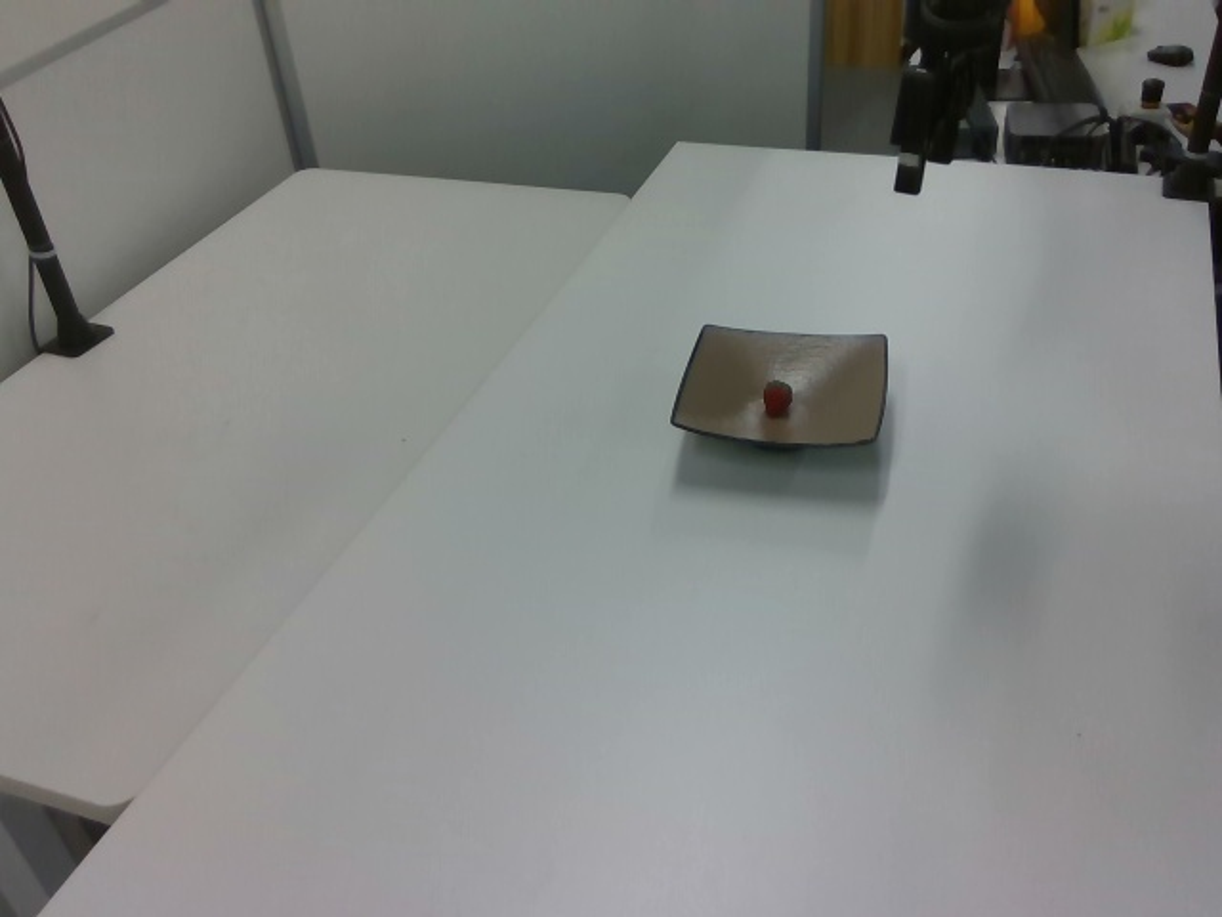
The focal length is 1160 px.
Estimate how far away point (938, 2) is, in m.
0.91
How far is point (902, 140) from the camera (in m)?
0.94
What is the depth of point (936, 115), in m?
0.95
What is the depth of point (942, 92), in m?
0.94
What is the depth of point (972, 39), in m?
0.92
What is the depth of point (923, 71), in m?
0.94
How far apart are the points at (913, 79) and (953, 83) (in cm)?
5.2
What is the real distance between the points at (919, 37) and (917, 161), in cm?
9.6
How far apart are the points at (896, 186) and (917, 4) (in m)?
0.14
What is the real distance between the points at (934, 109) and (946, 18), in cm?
7.5
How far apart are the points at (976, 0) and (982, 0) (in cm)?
0.5
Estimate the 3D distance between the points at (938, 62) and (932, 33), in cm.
2.2
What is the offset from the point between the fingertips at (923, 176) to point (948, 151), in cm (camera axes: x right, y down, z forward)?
2.8, -2.8, 2.3
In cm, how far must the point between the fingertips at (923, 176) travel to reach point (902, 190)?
4.9
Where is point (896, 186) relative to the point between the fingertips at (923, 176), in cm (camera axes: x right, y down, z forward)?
-3.2, 1.6, -3.5
